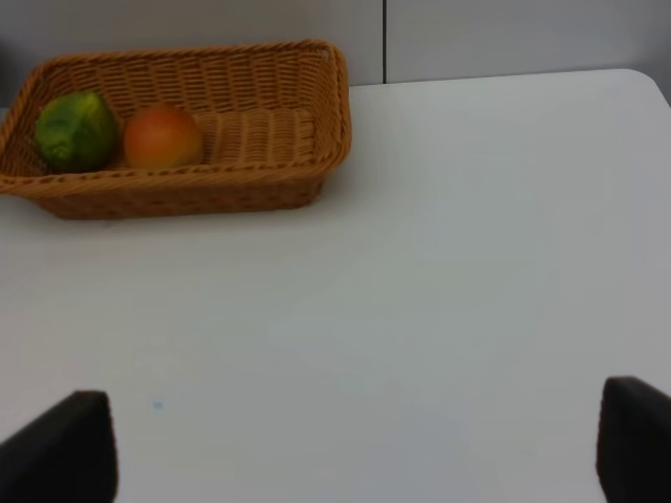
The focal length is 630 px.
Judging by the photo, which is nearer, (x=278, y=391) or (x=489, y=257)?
(x=278, y=391)

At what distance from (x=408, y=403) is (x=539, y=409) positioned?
3.23 inches

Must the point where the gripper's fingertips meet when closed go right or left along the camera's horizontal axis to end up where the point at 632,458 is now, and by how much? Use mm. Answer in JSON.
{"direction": "right", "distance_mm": 45}

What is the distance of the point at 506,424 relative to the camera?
1.303 feet

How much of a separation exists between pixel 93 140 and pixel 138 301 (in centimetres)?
15.4

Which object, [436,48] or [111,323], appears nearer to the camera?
[111,323]

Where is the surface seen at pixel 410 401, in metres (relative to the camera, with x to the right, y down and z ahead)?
(0.050, 0.095, 0.412)

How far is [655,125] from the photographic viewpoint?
1.933 feet

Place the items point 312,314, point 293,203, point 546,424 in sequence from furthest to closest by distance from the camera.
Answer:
point 293,203, point 312,314, point 546,424

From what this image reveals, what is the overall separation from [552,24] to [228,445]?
49.5cm

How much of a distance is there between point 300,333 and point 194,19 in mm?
336

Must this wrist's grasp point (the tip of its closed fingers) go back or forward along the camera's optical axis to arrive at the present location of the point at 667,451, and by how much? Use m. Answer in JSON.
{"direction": "back", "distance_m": 0.024}

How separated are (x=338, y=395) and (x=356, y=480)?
5.9cm

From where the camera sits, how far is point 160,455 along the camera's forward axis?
1.311 feet

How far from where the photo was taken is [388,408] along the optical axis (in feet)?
1.345

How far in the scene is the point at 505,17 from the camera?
0.613 metres

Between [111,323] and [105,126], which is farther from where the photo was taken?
[105,126]

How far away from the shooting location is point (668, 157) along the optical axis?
557 mm

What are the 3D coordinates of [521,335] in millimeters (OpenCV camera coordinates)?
(131, 55, 441)

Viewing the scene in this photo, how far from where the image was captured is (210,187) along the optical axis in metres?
0.498

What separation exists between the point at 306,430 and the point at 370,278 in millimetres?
133

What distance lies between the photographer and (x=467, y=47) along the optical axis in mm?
637

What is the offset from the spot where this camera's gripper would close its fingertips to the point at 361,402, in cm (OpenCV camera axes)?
(1.3, 6.5, 29.4)

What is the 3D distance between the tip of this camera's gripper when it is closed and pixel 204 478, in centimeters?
29.8

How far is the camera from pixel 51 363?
1.488 ft

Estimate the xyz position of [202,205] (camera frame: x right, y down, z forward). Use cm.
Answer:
(-10.9, -4.2, 52.9)

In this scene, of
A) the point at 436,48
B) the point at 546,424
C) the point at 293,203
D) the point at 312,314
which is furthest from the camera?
the point at 436,48
